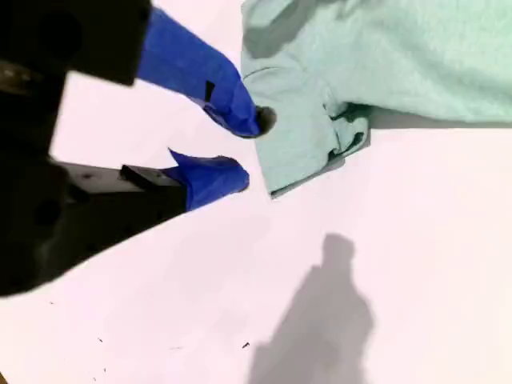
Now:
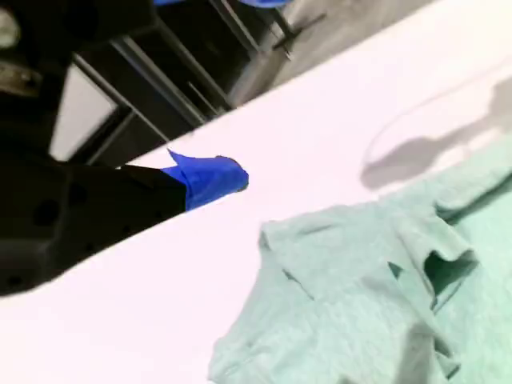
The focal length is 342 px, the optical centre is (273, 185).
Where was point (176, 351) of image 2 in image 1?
[179, 123]
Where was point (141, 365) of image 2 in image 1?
[149, 140]
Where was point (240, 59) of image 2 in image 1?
out of view
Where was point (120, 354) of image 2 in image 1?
[127, 138]
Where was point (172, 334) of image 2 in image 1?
[172, 113]
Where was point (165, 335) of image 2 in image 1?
[166, 115]
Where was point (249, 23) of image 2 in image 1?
out of view
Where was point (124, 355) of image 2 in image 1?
[131, 138]
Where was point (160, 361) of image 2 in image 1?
[166, 133]
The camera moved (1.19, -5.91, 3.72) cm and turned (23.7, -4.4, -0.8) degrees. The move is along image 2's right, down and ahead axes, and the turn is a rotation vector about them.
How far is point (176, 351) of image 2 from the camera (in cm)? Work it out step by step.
Same point in image 1: (179, 123)
Lens distortion: too large to triangulate
Depth: about 22.2 cm
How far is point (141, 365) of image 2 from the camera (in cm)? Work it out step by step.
Same point in image 1: (149, 140)
Lens distortion: too large to triangulate
Depth: about 23.8 cm
